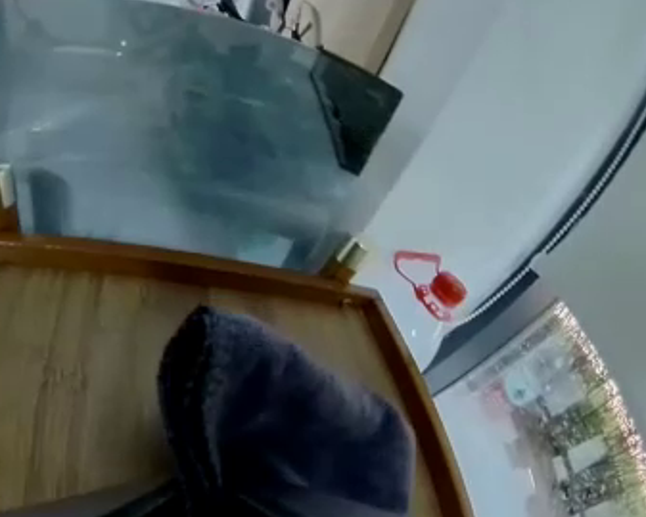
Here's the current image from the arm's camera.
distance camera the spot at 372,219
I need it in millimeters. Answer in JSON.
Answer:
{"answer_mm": 261}
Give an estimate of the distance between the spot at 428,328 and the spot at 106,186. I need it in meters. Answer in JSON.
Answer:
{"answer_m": 0.284}
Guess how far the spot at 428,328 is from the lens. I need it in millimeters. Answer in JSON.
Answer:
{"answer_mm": 271}
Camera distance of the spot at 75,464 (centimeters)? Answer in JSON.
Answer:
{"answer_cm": 6.0}
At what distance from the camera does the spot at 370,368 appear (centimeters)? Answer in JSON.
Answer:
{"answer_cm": 19.5}
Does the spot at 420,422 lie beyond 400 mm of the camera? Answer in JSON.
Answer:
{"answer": false}
